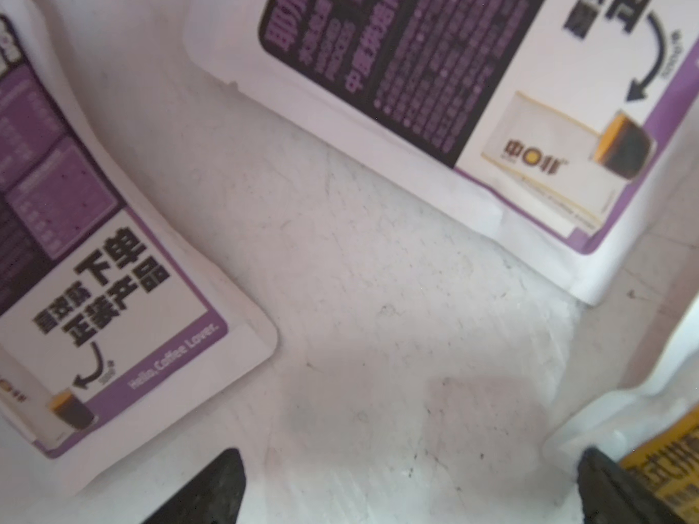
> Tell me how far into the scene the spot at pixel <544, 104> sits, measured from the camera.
Roughly 72 millimeters
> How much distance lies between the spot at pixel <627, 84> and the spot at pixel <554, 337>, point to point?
Roughly 59 millimeters
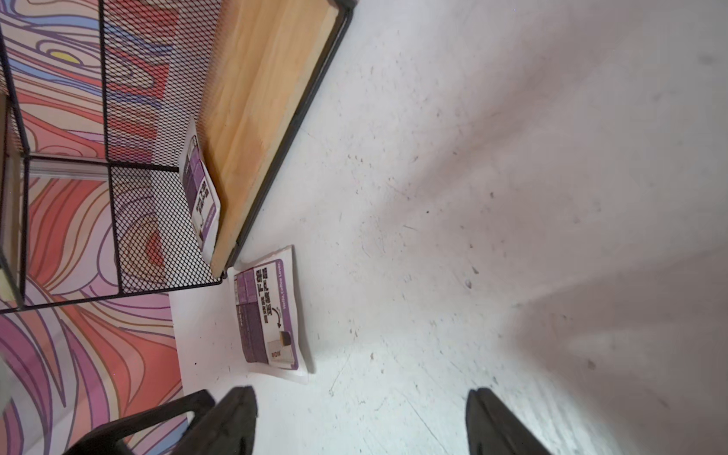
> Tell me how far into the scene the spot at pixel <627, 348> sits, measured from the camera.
Roughly 87 millimeters
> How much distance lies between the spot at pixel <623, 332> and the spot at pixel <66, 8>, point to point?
Roughly 683 millimeters
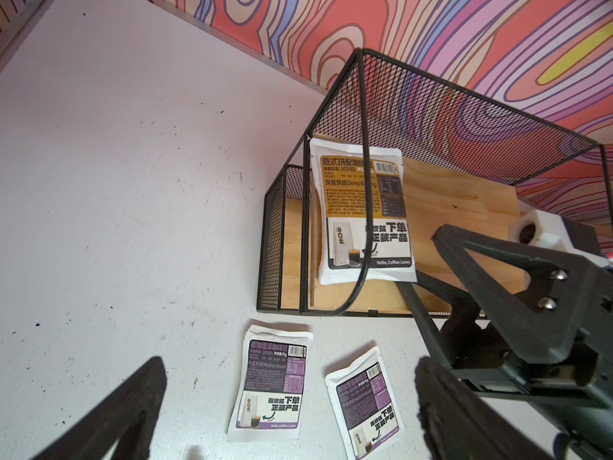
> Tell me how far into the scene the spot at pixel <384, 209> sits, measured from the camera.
Roughly 235 millimeters
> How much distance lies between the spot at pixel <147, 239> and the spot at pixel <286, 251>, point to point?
Roughly 183 millimeters
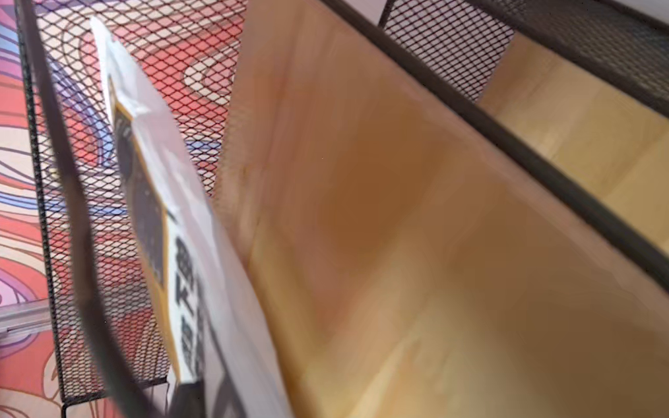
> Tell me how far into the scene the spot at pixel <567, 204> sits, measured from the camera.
Roughly 92 millimeters
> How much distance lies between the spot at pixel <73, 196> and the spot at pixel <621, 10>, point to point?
Roughly 247 millimeters
